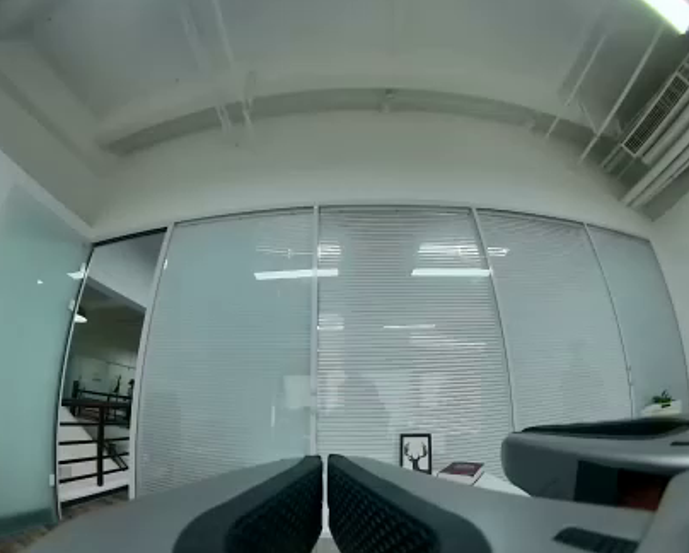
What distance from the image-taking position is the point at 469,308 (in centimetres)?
144.4

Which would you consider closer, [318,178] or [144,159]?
[318,178]

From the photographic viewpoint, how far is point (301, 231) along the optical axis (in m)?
1.69

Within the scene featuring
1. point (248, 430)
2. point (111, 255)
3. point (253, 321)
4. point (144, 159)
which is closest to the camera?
point (248, 430)

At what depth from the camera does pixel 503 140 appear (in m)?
2.17

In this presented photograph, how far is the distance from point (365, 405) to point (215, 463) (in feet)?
2.89

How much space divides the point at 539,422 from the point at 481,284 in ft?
2.88

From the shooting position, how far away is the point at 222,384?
123.4cm

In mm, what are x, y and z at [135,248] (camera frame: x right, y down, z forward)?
(-1697, -303, 1765)

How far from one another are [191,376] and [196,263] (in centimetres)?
75.6

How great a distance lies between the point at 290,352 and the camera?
1.33 metres

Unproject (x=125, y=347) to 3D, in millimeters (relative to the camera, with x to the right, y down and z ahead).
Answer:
(-1633, 465, 1482)

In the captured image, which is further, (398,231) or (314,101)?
(314,101)

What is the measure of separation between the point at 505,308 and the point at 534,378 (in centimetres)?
44.3

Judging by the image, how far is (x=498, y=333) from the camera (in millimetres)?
1371

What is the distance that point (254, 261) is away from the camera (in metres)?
1.59

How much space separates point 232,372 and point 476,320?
56.04 inches

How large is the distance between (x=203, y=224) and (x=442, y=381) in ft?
6.16

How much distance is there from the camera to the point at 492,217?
1.75m

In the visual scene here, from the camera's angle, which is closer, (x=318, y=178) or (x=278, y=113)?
(x=318, y=178)

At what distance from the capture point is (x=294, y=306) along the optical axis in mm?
1449

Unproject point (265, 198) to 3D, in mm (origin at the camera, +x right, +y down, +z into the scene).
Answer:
(-558, -572, 1810)

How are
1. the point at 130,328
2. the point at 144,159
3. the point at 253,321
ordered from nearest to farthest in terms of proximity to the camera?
the point at 253,321, the point at 130,328, the point at 144,159
